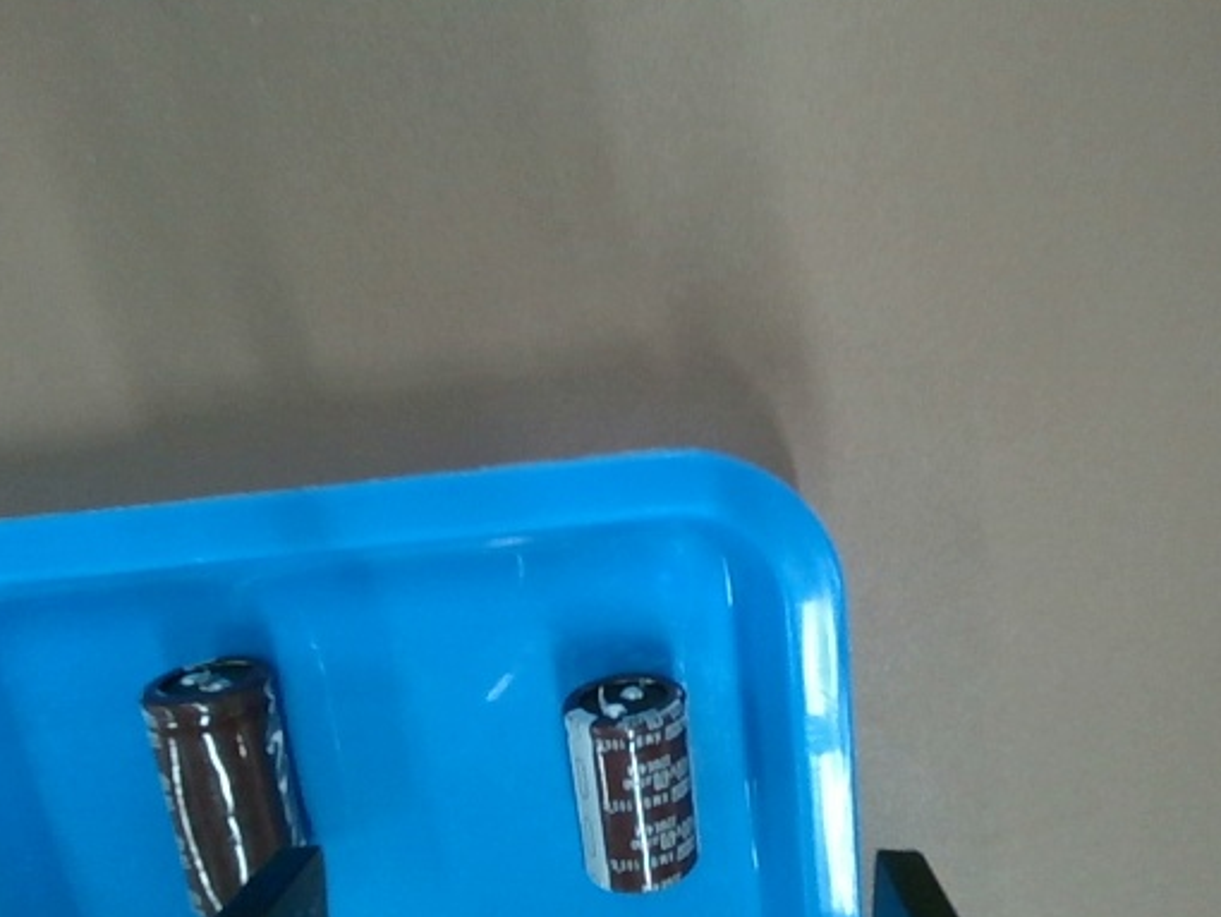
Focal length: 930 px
I'd like to know the width of the dark brown cylindrical electrolytic capacitor seen at 628,719. Give it in cm. Answer in a sentence. The dark brown cylindrical electrolytic capacitor seen at 628,719 measures 2.7 cm across.
How far off is the dark brown cylindrical electrolytic capacitor seen at 628,719 from whoever took this picture? Give it in cm. Answer in a sentence. Measured from the camera, the dark brown cylindrical electrolytic capacitor seen at 628,719 is 21.3 cm away.
Estimate the actual length of the dark brown cylindrical electrolytic capacitor seen at 628,719. Give it in cm. Answer in a sentence. The maximum extent of the dark brown cylindrical electrolytic capacitor seen at 628,719 is roughly 5.3 cm.
distance from camera to the blue tray seen at 429,611? Give it in cm. Answer in a sentence. From where the picture was taken, the blue tray seen at 429,611 is about 23.7 cm away.
Give an estimate of the distance between the blue tray seen at 429,611 and the dark brown cylindrical electrolytic capacitor seen at 628,719. Give it in cm. Answer in a sentence. The distance of the blue tray seen at 429,611 from the dark brown cylindrical electrolytic capacitor seen at 628,719 is about 6.1 cm.
